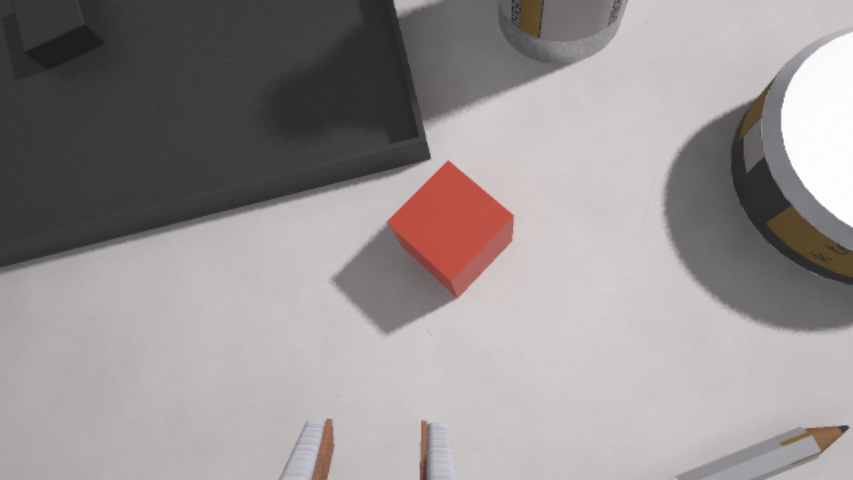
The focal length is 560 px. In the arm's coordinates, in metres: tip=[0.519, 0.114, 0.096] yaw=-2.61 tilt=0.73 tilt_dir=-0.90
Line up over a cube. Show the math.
Cube: at (453, 228)
Where the gripper would land if it went straight down: (404, 427)
Error right in the picture ≈ 0.021 m
Error up in the picture ≈ 0.064 m
Picture right, in the arm's axes = (cos(yaw), sin(yaw)) = (cos(-2.61), sin(-2.61)) = (-0.862, -0.507)
Picture up, in the arm's axes = (-sin(yaw), cos(yaw)) = (0.507, -0.862)
Move = error right × picture right + error up × picture up = 0.021 × (-0.862, -0.507) + 0.064 × (0.507, -0.862) = (0.014, -0.066) m
Target = tip + move = (0.519, 0.114) + (0.014, -0.066) = (0.533, 0.048) m
Distance to move = √(0.014² + (-0.066)²) = 0.067 m
Already lined up (within 0.02 m)? 0.067 ≥ 0.02, so no
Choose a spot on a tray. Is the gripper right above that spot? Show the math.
Tray: at (197, 115)
Where the gripper would land if it went straight down: (404, 427)
Error right in the picture ≈ -0.095 m
Error up in the picture ≈ 0.127 m
Picture right, in the arm's axes = (cos(yaw), sin(yaw)) = (cos(-2.61), sin(-2.61)) = (-0.862, -0.507)
Picture up, in the arm's axes = (-sin(yaw), cos(yaw)) = (0.507, -0.862)
Move = error right × picture right + error up × picture up = -0.095 × (-0.862, -0.507) + 0.127 × (0.507, -0.862) = (0.146, -0.061) m
Target = tip + move = (0.519, 0.114) + (0.146, -0.061) = (0.665, 0.053) m
Distance to move = √(0.146² + (-0.061)²) = 0.158 m
Lined up (within 0.02 m)? 0.158 ≥ 0.02, so no
